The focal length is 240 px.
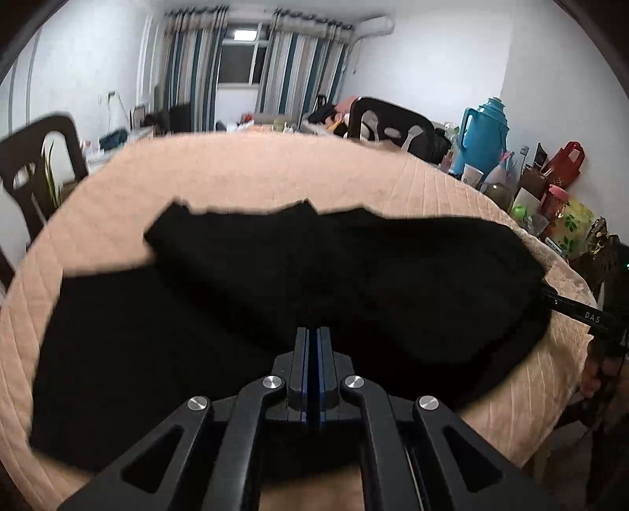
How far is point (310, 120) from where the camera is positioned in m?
3.022

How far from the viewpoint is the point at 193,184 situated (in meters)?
0.279

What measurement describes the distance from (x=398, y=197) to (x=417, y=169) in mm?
306

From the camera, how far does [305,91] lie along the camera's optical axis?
3.358 meters

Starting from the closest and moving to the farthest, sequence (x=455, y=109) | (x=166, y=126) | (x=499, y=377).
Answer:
(x=499, y=377) → (x=455, y=109) → (x=166, y=126)

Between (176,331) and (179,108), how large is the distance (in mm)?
4019

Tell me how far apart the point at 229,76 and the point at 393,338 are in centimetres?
445.7

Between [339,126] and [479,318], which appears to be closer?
[479,318]

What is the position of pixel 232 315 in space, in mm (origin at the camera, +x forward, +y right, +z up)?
(142, -48, -28)

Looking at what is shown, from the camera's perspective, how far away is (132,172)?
0.294 metres

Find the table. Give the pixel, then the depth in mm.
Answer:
[275, 173], 344 mm

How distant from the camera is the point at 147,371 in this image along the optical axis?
0.365ft

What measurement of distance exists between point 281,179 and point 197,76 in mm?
4129

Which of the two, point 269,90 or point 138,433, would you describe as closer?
point 138,433

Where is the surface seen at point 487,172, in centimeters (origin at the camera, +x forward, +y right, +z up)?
(59.0, 58.4, 32.4)

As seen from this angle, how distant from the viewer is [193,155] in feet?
1.214

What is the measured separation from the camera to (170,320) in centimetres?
13.6

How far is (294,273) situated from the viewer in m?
0.176
